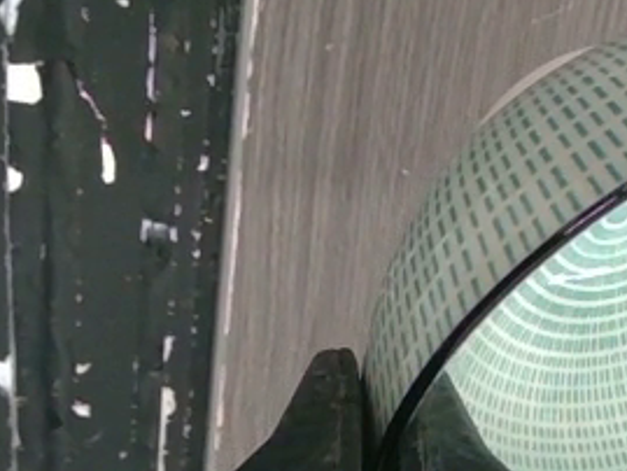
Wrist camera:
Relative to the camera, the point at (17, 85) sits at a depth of 12 inches.
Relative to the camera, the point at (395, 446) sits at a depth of 4 inches.
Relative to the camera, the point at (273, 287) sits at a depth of 14 inches.
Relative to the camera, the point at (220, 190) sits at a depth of 13 inches.
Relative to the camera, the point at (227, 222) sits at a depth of 13 inches.
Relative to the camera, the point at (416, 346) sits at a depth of 4 inches.
